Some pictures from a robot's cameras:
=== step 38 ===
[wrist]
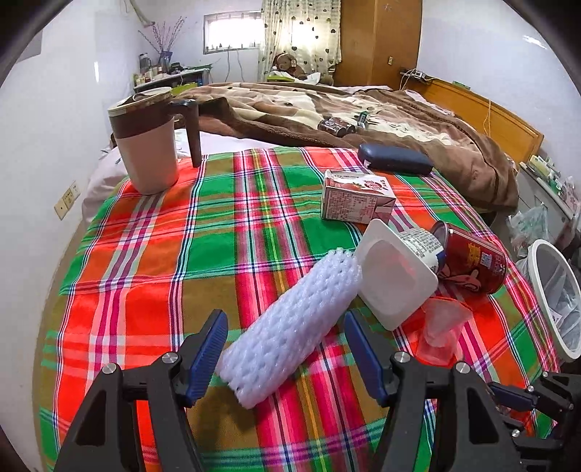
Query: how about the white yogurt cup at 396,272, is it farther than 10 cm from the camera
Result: yes
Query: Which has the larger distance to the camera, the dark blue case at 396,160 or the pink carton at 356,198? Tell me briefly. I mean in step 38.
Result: Looks like the dark blue case.
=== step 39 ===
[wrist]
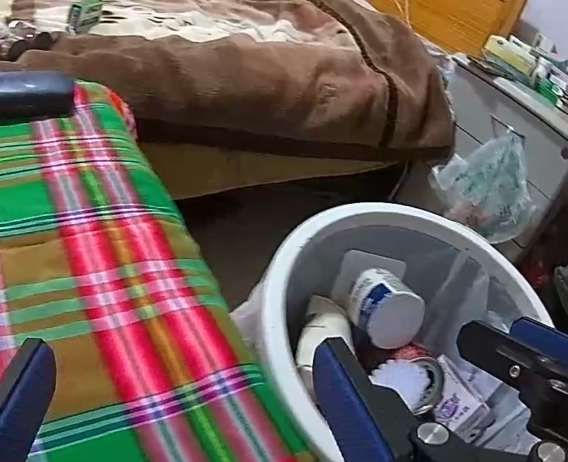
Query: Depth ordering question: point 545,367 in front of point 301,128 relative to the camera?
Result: yes
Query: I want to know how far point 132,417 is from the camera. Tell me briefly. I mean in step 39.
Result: About 18.6 cm from the camera.
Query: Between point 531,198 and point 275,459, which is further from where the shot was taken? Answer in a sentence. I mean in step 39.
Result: It's point 531,198.
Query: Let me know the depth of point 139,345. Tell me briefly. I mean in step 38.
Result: Roughly 12.6 cm.
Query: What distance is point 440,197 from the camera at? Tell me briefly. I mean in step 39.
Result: 105.2 cm, roughly.
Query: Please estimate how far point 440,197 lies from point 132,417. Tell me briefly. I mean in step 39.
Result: Looks like 99.2 cm.
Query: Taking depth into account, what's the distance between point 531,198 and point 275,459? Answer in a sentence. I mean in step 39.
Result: It's about 94.9 cm.
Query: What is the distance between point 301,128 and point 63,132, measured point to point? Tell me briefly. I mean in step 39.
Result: 55.5 cm
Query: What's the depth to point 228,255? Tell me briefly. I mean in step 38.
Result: Looks like 18.6 cm.
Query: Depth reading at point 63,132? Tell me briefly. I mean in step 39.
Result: Close to 33.6 cm.
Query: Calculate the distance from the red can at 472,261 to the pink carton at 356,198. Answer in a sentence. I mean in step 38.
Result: It comes to 12.3 cm.
